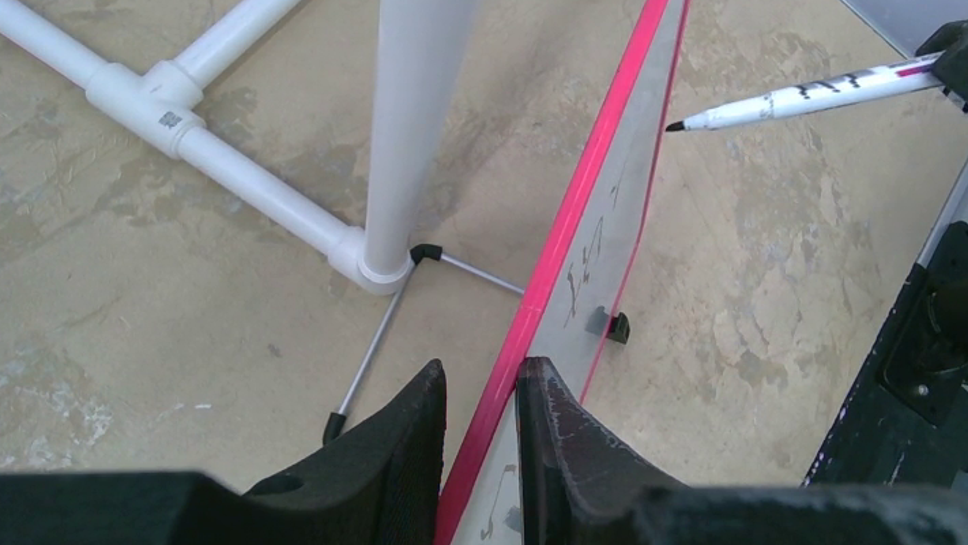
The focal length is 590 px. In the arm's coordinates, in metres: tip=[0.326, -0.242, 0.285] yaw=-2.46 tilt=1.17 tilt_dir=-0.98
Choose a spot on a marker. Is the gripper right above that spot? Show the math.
Marker: pixel (876, 82)
Going straight down, the gripper lands at: (490, 366)
Gap right in the picture ≈ 0.117 m
Gap up in the picture ≈ 0.090 m
Picture right, in the arm's axes = (cos(yaw), sin(yaw)) = (cos(-2.46), sin(-2.46)) = (-0.777, -0.630)
Picture up, in the arm's axes = (-sin(yaw), cos(yaw)) = (0.630, -0.777)
Move = gap right * picture right + gap up * picture up = 0.117 * (-0.777, -0.630) + 0.090 * (0.630, -0.777) = (-0.034, -0.144) m
Goal = tip + move = (0.326, -0.242) + (-0.034, -0.144) = (0.292, -0.386) m
Length of the move = sqrt((-0.034)^2 + (-0.144)^2) = 0.148 m
Lined up (within 0.02 m)? 0.148 >= 0.02, so no
